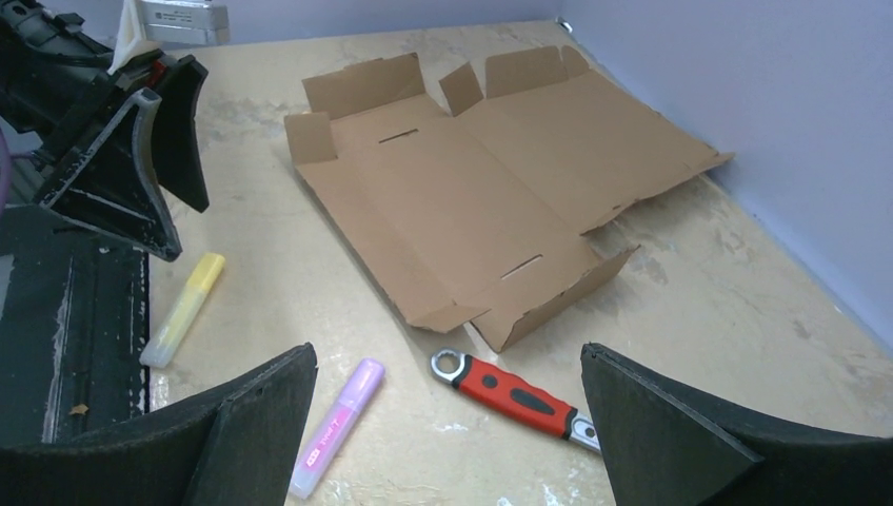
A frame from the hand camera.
Hey, is the purple marker within 100 mm of your fingertips right now? no
How far is the red-handled wrench from my fingertips? 277 mm
Would a move to the left bring the gripper in line with the cardboard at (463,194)? no
Along the tool's pointing axis, how far past the tip is the cardboard? 361 mm
